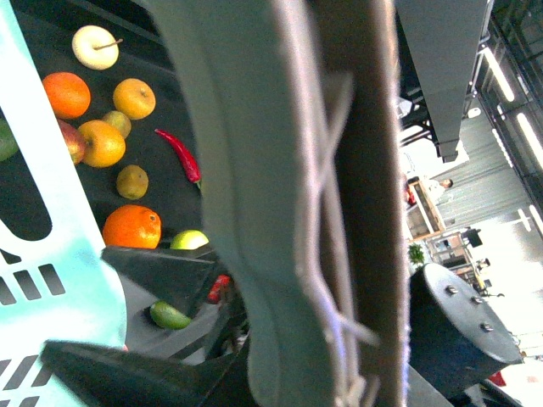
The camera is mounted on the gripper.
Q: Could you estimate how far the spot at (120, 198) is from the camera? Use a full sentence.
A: Looking through the camera, the spot at (120, 198) is about 620 mm away.
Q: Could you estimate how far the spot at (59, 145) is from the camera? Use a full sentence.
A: Looking through the camera, the spot at (59, 145) is about 180 mm away.
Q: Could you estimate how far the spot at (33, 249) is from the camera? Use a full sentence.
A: Looking through the camera, the spot at (33, 249) is about 201 mm away.
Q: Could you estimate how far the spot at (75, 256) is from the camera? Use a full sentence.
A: Looking through the camera, the spot at (75, 256) is about 201 mm away.
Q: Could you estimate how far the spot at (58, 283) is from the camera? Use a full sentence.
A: Looking through the camera, the spot at (58, 283) is about 207 mm away.
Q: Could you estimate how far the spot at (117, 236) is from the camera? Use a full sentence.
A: Looking through the camera, the spot at (117, 236) is about 541 mm away.
